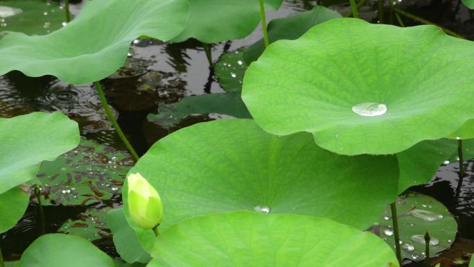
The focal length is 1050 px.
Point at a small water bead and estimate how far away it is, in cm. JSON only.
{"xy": [369, 109], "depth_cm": 183.0}
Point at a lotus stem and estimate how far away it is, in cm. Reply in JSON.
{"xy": [114, 121], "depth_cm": 222.1}
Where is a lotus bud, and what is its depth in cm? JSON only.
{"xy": [144, 202], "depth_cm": 156.7}
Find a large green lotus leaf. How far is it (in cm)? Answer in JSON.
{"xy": [263, 175], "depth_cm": 184.0}
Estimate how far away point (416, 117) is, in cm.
174.2
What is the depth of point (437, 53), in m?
1.89
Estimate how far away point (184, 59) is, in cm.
285.7
